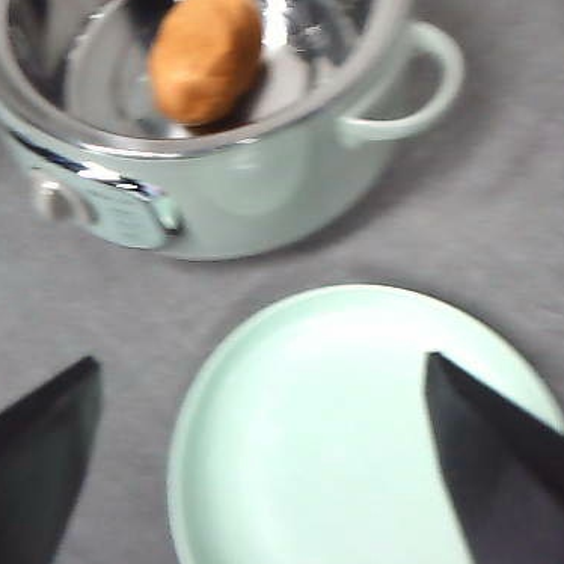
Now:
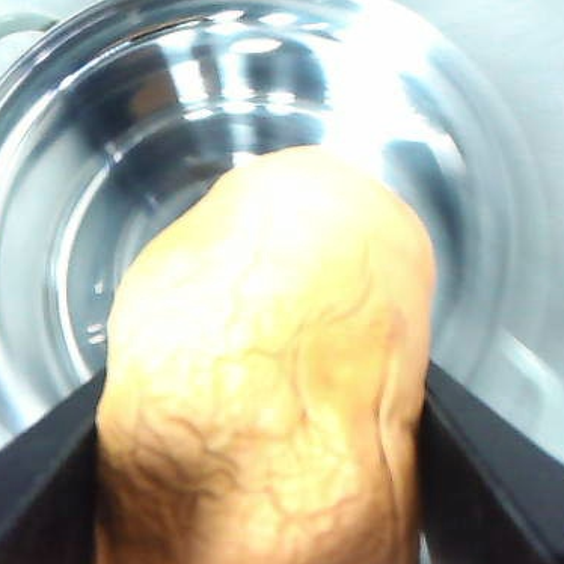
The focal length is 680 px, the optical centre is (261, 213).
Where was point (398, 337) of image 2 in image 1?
moved
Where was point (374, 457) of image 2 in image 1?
moved
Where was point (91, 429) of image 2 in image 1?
on the gripper
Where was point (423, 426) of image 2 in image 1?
on the gripper
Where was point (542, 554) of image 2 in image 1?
on the gripper
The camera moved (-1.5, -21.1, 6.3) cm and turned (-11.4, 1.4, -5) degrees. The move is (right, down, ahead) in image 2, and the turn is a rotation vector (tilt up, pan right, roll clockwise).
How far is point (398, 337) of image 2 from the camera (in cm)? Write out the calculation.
Same point in image 1: it moved, so can't triangulate
Depth by eye ≈ 9.4 cm
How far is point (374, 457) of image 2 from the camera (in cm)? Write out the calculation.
Same point in image 1: it moved, so can't triangulate
Depth by eye ≈ 8.4 cm
